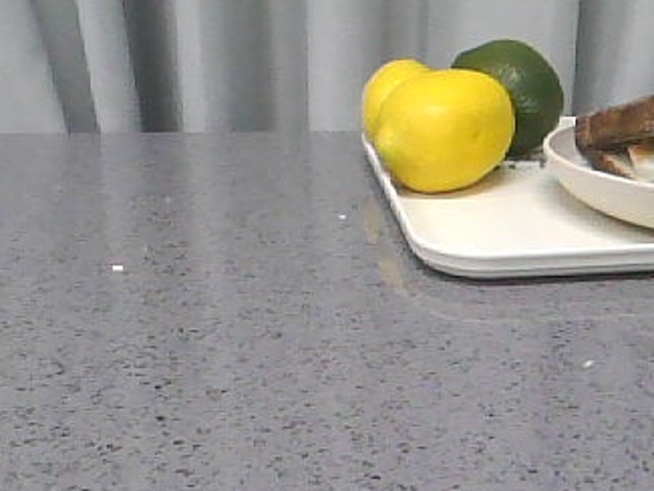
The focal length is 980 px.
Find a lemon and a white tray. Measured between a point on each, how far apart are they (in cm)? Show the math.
Lemon: at (443, 129), depth ≈ 50.5 cm
White tray: at (514, 224), depth ≈ 48.9 cm
Gap across the image ≈ 6.1 cm
Depth gap = 50.5 − 48.9 = 1.6 cm
Straight-line distance = √(gap across the image² + depth gap²) = √(6.1² + 1.6²) = 6.3 cm
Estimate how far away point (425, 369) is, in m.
0.339
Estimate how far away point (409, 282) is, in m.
0.418
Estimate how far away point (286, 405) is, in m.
0.318
